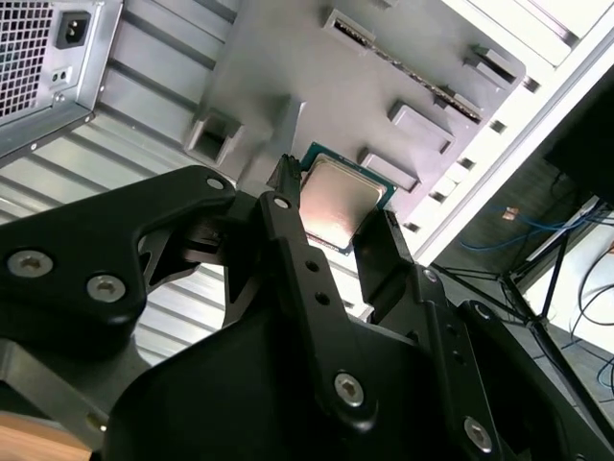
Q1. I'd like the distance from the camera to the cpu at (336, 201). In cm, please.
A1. It's roughly 14.7 centimetres from the lens.

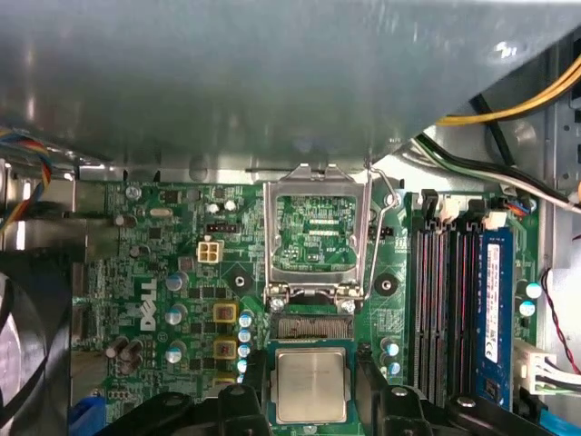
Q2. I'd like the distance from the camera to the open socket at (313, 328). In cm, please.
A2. It's roughly 17.4 centimetres from the lens.

